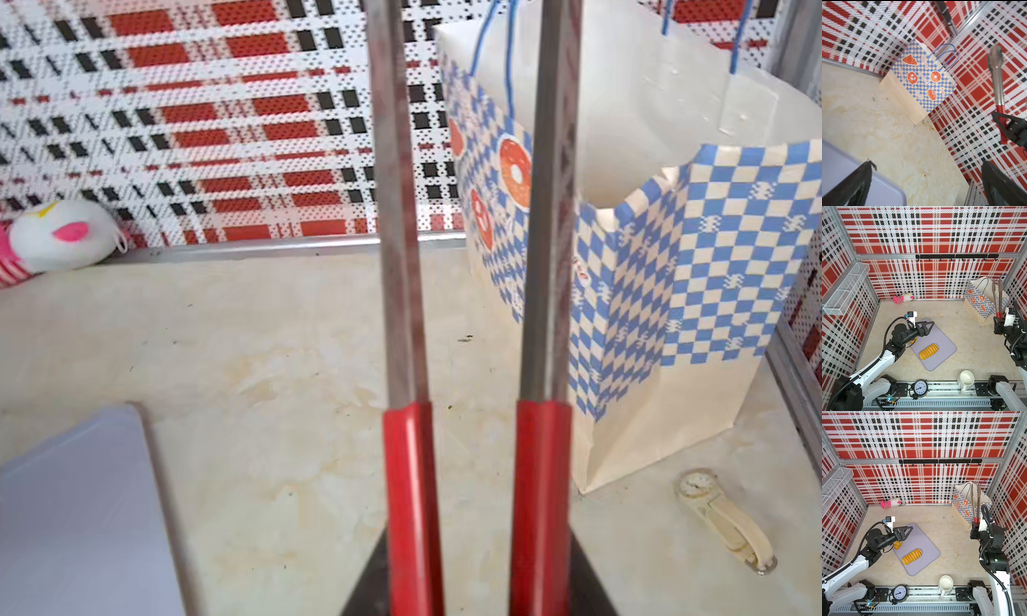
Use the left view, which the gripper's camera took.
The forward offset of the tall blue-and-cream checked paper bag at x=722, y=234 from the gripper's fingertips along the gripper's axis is 8.7 inches.
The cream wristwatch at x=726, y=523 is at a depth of 15.5 inches.
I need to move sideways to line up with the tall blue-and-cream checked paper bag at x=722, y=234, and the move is 6.0 inches right.
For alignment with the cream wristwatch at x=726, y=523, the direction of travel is right.
